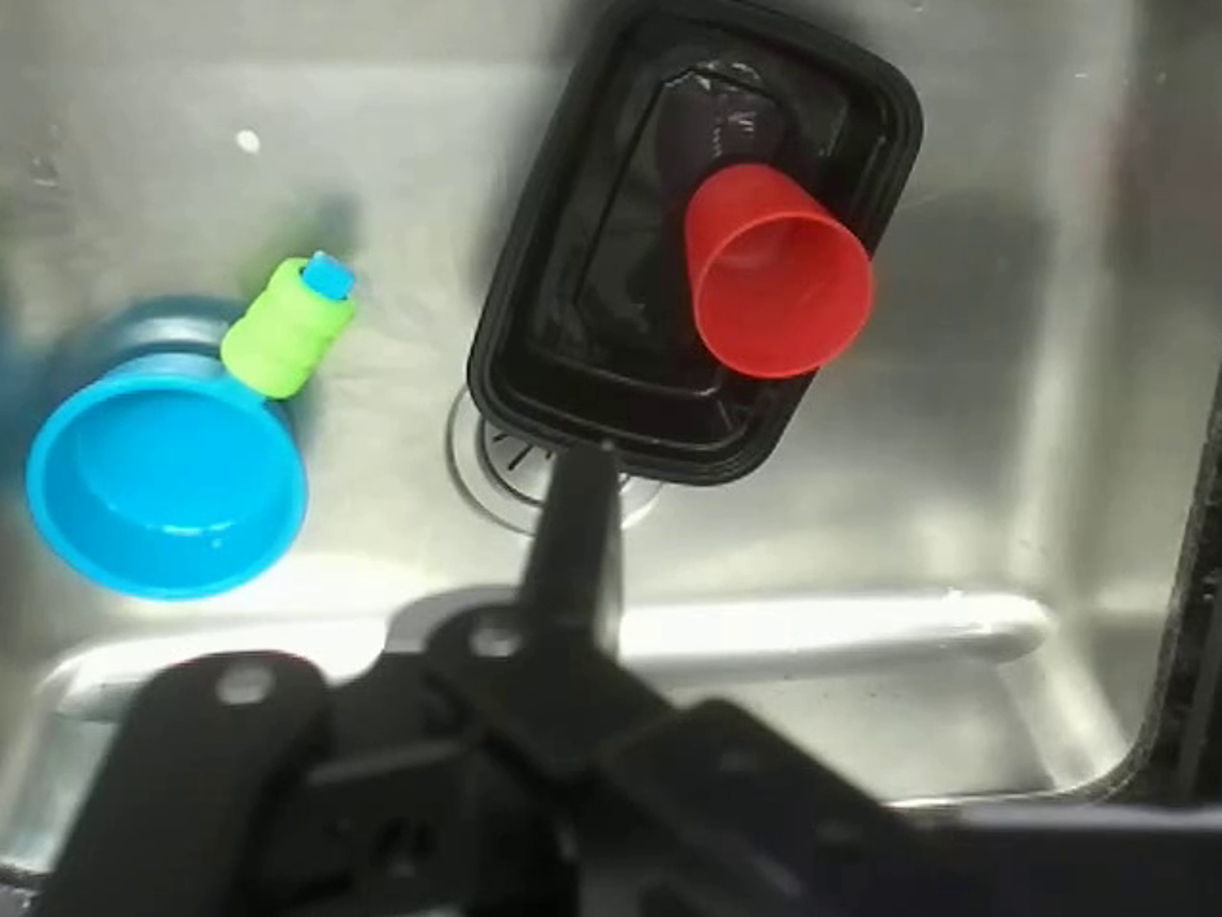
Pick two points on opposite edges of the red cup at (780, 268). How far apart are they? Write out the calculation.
Physical span ≈ 7.7 cm
Opposite edges: (688, 282), (867, 255)
Span in pixels = sqrt((867 - 688)^2 + (282 - 255)^2) = 181 px
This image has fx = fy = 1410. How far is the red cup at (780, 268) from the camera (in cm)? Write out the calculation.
Distance = focal length * physical span / span in pixels = 1410 * 7.7 / 181 = 60.0 cm
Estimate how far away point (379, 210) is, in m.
0.64
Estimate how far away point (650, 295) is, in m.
0.67
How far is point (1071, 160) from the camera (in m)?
0.67
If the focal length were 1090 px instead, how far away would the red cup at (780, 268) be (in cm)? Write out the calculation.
Distance = focal length * physical span / span in pixels = 1090 * 7.7 / 181 = 46.4 cm
